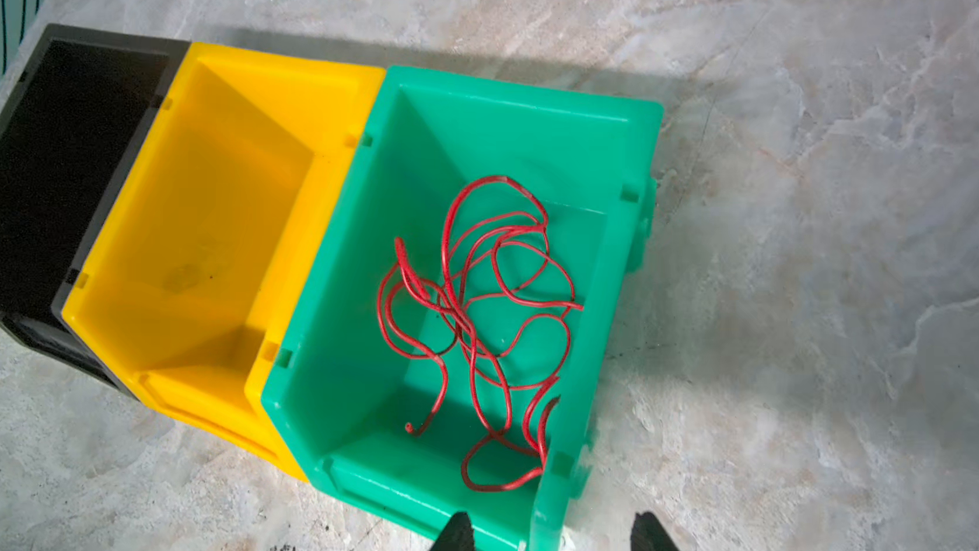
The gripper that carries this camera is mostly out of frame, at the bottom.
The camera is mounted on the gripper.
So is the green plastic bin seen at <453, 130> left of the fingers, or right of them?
Left.
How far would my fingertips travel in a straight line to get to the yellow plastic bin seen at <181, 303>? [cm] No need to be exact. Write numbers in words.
Twenty-four centimetres.
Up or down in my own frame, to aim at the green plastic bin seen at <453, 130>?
Up.
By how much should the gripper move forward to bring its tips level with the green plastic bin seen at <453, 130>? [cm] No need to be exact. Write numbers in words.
Fourteen centimetres.
